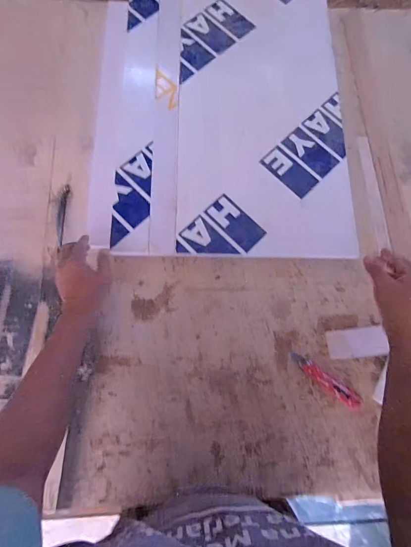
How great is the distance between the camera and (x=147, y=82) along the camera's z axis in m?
0.762

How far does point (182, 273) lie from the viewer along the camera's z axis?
689 millimetres

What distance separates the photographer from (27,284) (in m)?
0.657

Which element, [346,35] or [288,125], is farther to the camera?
[346,35]

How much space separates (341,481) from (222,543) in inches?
16.19

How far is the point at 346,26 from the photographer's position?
885 millimetres

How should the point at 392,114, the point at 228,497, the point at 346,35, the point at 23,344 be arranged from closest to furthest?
the point at 228,497 → the point at 23,344 → the point at 392,114 → the point at 346,35

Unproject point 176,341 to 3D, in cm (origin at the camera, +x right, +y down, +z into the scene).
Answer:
(-6.1, 14.3, 65.0)

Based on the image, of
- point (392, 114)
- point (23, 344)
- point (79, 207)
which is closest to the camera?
point (23, 344)

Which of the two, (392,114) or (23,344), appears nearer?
(23,344)

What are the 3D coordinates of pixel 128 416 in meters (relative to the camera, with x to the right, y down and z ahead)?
(-0.151, 0.282, 0.613)

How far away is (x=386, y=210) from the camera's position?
74.0 cm

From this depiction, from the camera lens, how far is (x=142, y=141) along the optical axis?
0.720m

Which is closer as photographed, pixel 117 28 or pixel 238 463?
pixel 238 463

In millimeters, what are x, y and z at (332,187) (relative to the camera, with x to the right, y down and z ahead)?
(289, -196, 710)

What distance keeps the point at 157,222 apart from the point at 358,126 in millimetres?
577

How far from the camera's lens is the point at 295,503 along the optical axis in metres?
1.285

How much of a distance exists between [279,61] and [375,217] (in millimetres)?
473

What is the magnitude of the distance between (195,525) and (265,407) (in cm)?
32.2

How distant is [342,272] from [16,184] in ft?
2.525

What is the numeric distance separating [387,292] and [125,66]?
0.784m

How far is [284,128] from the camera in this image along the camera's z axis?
0.749m

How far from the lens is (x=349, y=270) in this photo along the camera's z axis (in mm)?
692
